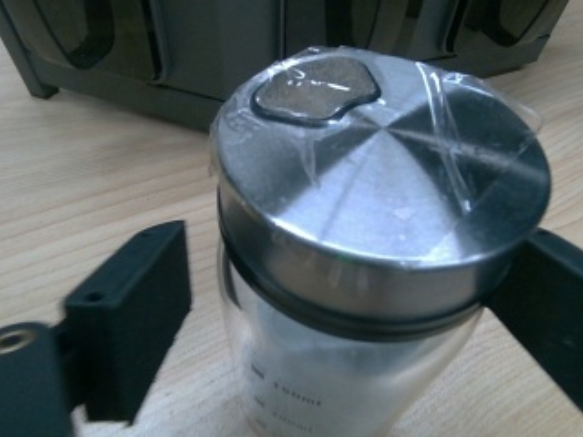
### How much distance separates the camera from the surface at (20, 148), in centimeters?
26.3 centimeters.

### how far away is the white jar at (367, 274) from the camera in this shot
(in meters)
0.067 meters.

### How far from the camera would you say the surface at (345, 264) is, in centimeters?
6.0 centimeters.

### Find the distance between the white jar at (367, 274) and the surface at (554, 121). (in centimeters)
36.0 centimeters.

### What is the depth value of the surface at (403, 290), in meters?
0.070 meters.

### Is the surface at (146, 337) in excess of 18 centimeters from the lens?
No.

